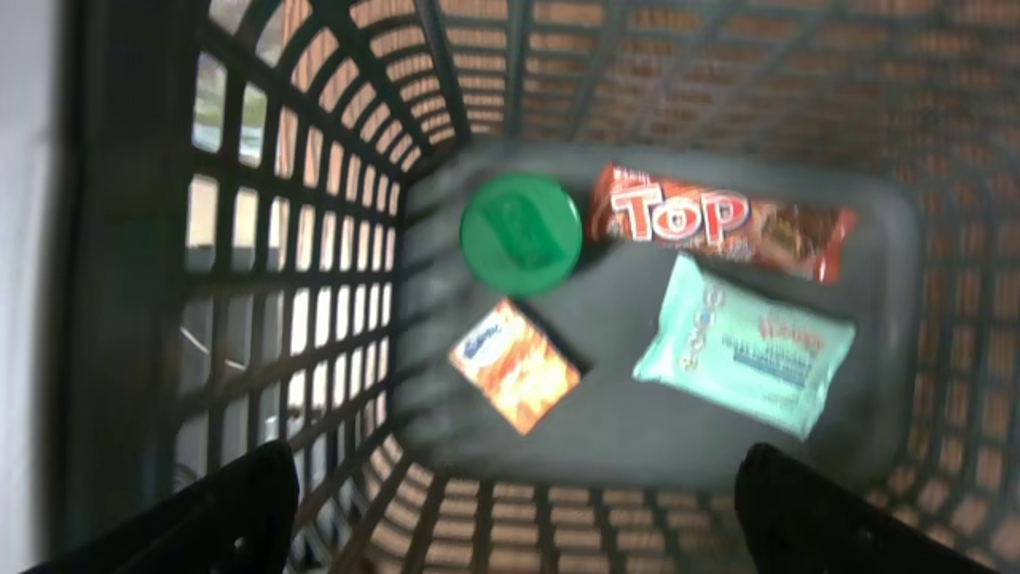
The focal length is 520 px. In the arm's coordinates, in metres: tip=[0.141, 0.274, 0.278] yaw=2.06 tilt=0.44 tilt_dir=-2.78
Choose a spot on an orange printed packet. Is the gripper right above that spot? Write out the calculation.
Orange printed packet: pixel (507, 359)
Spot straight below the gripper: (490, 334)
Gap right in the picture: about 0.011 m
Gap up in the picture: about -0.016 m
Picture right, in the arm's axes = (cos(yaw), sin(yaw)) = (cos(2.06), sin(2.06)) = (-0.470, 0.883)
Picture up, in the arm's axes = (-sin(yaw), cos(yaw)) = (-0.883, -0.470)
Move = gap right * picture right + gap up * picture up = 0.011 * (-0.470, 0.883) + (-0.016) * (-0.883, -0.470) = (0.009, 0.017) m
Target = tip + move = (0.141, 0.274) + (0.009, 0.017) = (0.150, 0.291) m
Distance to move = sqrt(0.009^2 + 0.017^2) = 0.019 m
Lined up (within 0.02 m)? 0.019 < 0.02, so yes
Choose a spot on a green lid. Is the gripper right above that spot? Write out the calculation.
Green lid: pixel (521, 220)
Spot straight below the gripper: (490, 334)
Gap right in the picture: about 0.014 m
Gap up in the picture: about 0.065 m
Picture right, in the arm's axes = (cos(yaw), sin(yaw)) = (cos(2.06), sin(2.06)) = (-0.470, 0.883)
Picture up, in the arm's axes = (-sin(yaw), cos(yaw)) = (-0.883, -0.470)
Move = gap right * picture right + gap up * picture up = 0.014 * (-0.470, 0.883) + 0.065 * (-0.883, -0.470) = (-0.064, -0.018) m
Target = tip + move = (0.141, 0.274) + (-0.064, -0.018) = (0.077, 0.256) m
Distance to move = sqrt((-0.064)^2 + (-0.018)^2) = 0.066 m
Lined up (within 0.02 m)? 0.066 >= 0.02, so no
